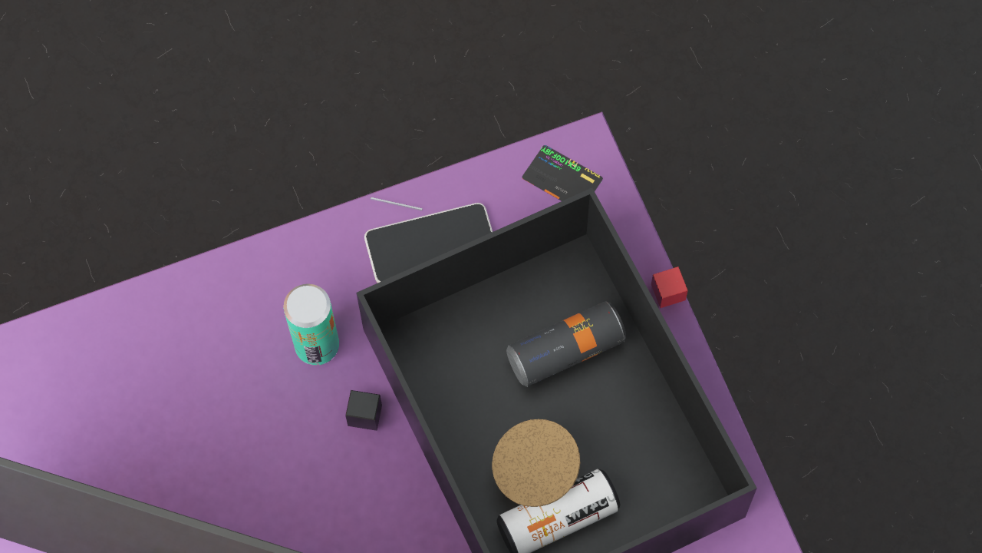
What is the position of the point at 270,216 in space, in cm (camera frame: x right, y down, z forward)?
(-37.6, -10.1, 347.1)

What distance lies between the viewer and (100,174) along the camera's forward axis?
350.4 centimetres

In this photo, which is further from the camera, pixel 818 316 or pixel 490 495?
pixel 818 316

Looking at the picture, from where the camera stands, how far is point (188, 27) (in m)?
3.611

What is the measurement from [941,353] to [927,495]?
246 mm

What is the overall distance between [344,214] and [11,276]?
114.5cm

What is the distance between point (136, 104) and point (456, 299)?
130.3 cm

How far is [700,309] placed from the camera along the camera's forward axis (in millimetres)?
3400

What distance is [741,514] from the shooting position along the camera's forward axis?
2.312 metres

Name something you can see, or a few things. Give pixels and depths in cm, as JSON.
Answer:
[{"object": "cube", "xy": [669, 287], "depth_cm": 240.7}, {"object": "coaster", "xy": [535, 462], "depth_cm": 230.0}]

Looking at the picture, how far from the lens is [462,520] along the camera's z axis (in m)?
2.261

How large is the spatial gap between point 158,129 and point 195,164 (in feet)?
0.315

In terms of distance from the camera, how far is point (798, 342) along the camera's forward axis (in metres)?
3.376

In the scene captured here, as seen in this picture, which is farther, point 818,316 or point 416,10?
point 416,10

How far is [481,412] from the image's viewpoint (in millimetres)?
2382

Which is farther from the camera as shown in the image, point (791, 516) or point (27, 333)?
point (791, 516)

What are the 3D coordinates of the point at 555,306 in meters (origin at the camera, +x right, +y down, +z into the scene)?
(0.076, 0.035, 2.431)

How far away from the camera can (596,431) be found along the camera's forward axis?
2.371 meters
